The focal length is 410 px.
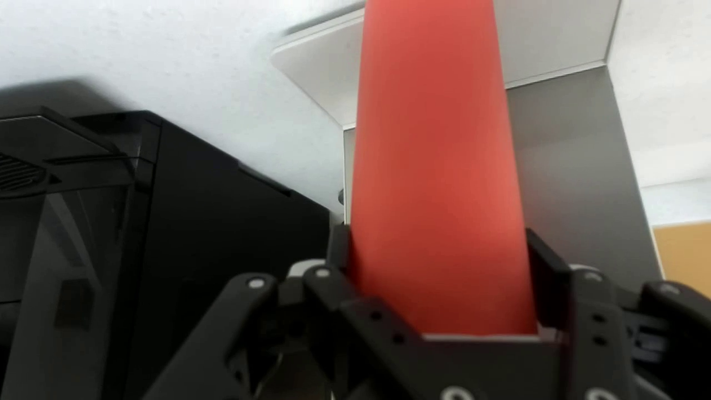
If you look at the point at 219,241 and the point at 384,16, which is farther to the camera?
the point at 219,241

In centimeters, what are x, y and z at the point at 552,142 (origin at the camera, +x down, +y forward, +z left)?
(-3.6, 24.7, -11.7)

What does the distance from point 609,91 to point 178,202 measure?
1.032 feet

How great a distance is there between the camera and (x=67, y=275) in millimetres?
287

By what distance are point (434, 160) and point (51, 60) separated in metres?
0.263

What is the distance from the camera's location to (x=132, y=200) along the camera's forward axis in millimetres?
298

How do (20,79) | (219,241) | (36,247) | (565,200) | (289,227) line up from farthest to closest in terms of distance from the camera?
(289,227) → (219,241) → (36,247) → (20,79) → (565,200)

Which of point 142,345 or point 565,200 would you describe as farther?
point 142,345

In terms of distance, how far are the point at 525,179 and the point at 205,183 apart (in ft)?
0.866

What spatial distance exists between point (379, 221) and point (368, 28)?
88 mm

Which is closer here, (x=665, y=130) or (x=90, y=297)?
(x=90, y=297)

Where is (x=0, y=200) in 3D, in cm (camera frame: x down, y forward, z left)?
(-0.2, 37.9, 33.2)

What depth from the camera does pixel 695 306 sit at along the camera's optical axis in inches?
4.18

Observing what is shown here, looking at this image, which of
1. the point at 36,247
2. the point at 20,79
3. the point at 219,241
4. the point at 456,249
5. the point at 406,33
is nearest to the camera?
the point at 456,249

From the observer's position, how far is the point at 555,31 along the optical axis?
21.7cm

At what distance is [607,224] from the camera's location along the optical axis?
0.224 metres

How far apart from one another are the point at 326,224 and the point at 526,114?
1.165ft

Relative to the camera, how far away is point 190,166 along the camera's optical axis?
348 mm

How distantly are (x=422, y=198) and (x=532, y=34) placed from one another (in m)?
0.142

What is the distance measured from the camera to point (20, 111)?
0.248 metres

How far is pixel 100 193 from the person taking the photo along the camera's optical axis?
30.6 centimetres

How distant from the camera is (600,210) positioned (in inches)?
8.93

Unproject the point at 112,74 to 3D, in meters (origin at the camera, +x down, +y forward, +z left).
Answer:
(-0.086, 0.274, 0.165)
